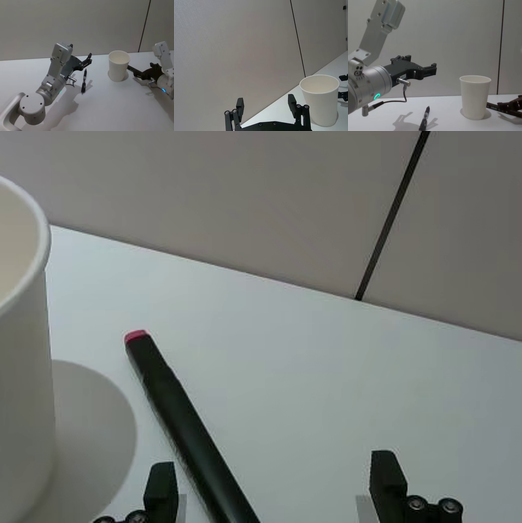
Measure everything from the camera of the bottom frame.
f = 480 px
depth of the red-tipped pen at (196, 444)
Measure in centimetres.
about 20.0 centimetres

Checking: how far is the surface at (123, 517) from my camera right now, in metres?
about 0.188 metres

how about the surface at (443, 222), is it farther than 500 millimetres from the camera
no

